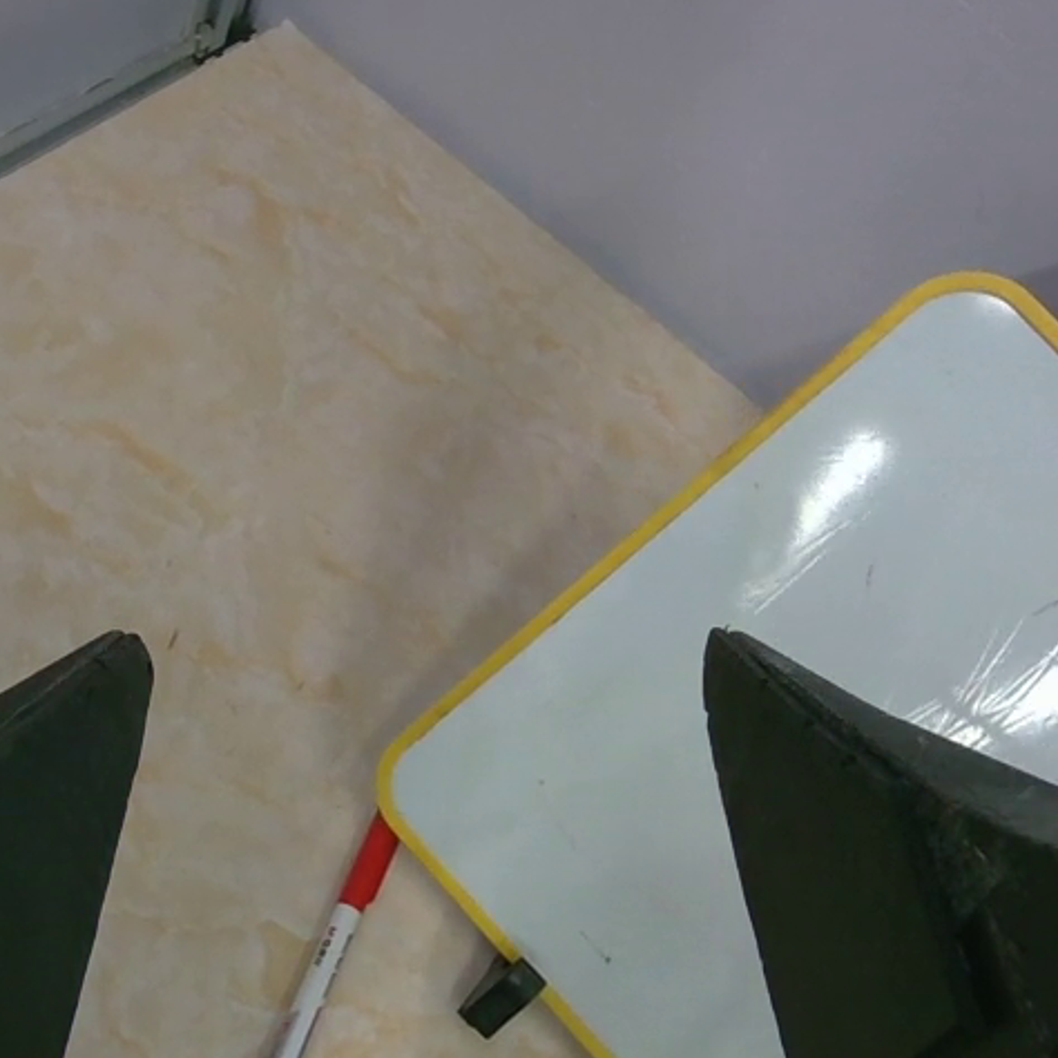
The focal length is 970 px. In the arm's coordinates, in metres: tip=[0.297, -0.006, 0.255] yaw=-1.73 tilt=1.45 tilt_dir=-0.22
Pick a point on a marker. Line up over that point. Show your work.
Marker: pixel (376, 851)
Where the gripper would land: (117, 922)
Offset right in the picture: about 0.093 m
Offset up in the picture: about 0.033 m
Picture right, in the arm's axes = (cos(yaw), sin(yaw)) = (cos(-1.73), sin(-1.73)) = (-0.159, -0.987)
Picture up, in the arm's axes = (-sin(yaw), cos(yaw)) = (0.987, -0.159)
Move = offset right * picture right + offset up * picture up = 0.093 * (-0.159, -0.987) + 0.033 * (0.987, -0.159) = (0.018, -0.097) m
New position = tip + move = (0.297, -0.006) + (0.018, -0.097) = (0.315, -0.103) m
Distance to move = sqrt(0.018^2 + (-0.097)^2) = 0.099 m
Lined up before moving (within 0.02 m)? 0.099 >= 0.02, so no
